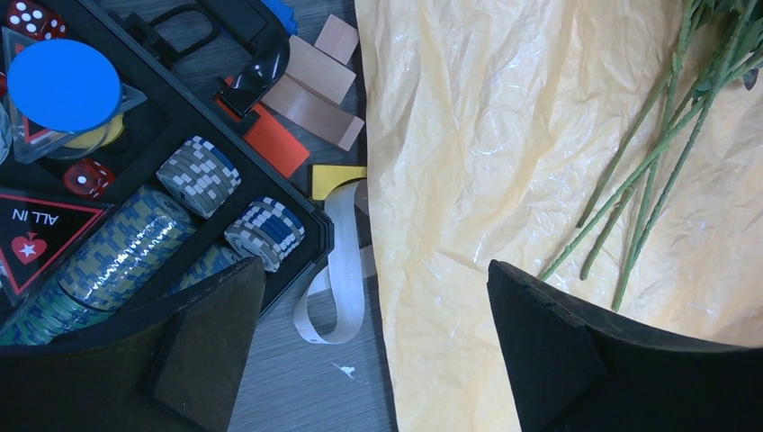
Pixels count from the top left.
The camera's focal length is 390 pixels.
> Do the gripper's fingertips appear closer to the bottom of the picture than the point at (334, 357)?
no
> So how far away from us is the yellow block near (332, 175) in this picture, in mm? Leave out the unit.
275
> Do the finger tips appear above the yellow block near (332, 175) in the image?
no
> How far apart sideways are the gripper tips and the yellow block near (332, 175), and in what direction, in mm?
left by 31
